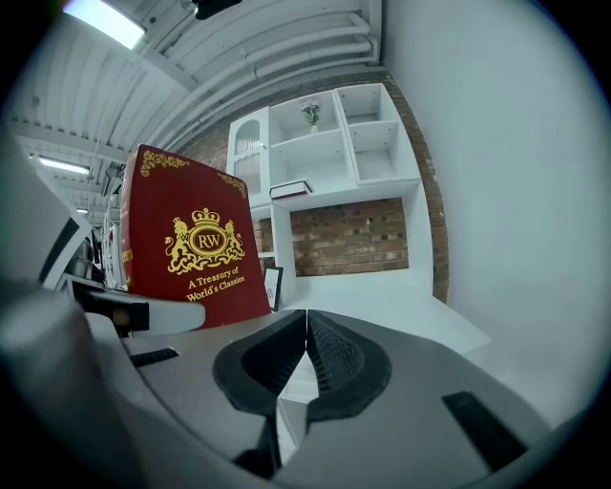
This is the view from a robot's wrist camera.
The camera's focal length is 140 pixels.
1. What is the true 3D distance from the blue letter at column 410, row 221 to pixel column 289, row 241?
This photo doesn't show any blue letter.
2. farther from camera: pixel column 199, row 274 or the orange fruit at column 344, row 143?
This photo doesn't show any orange fruit.
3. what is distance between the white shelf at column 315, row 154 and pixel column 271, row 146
My estimate is 26.4 cm.
